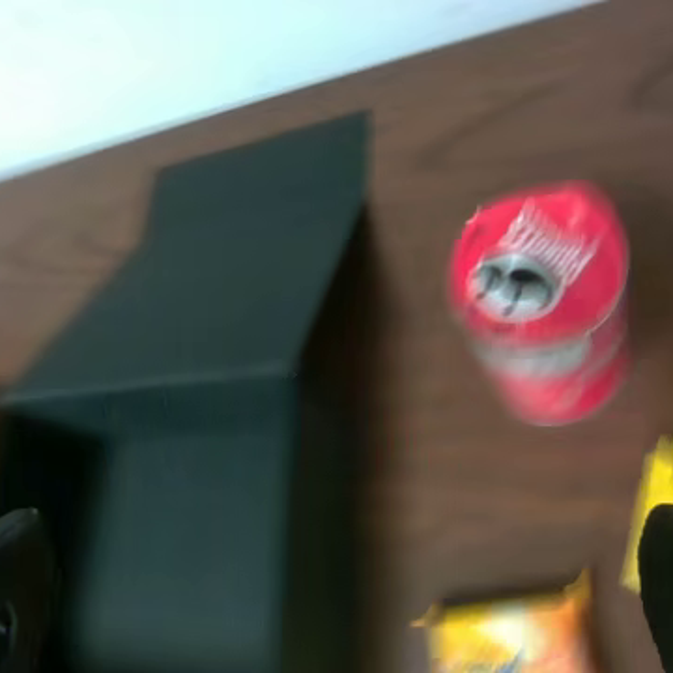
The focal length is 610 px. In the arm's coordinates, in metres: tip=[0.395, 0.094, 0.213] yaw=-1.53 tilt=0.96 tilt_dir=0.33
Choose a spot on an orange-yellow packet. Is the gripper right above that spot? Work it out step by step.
Orange-yellow packet: pixel (518, 634)
Going straight down, the gripper lands at: (515, 614)
Offset right in the image: about 0.001 m
Offset up in the image: about -0.007 m
Image right, in the arm's axes = (cos(yaw), sin(yaw)) = (cos(-1.53), sin(-1.53)) = (0.041, -0.999)
Image up, in the arm's axes = (-sin(yaw), cos(yaw)) = (0.999, 0.041)
Move = offset right * image right + offset up * image up = 0.001 * (0.041, -0.999) + (-0.007) * (0.999, 0.041) = (-0.007, -0.001) m
Goal = tip + move = (0.395, 0.094) + (-0.007, -0.001) = (0.388, 0.093) m
Length of the move = sqrt((-0.007)^2 + (-0.001)^2) = 0.007 m
Lined up (within 0.02 m)? 0.007 < 0.02, so yes
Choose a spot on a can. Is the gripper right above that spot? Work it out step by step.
Can: pixel (539, 260)
Going straight down, the gripper lands at: (515, 614)
Offset right in the image: about 0.035 m
Offset up in the image: about 0.121 m
Image right, in the arm's axes = (cos(yaw), sin(yaw)) = (cos(-1.53), sin(-1.53)) = (0.041, -0.999)
Image up, in the arm's axes = (-sin(yaw), cos(yaw)) = (0.999, 0.041)
Move = offset right * image right + offset up * image up = 0.035 * (0.041, -0.999) + 0.121 * (0.999, 0.041) = (0.122, -0.030) m
Goal = tip + move = (0.395, 0.094) + (0.122, -0.030) = (0.517, 0.064) m
Length of the move = sqrt(0.122^2 + (-0.030)^2) = 0.126 m
Lined up (within 0.02 m)? 0.126 >= 0.02, so no
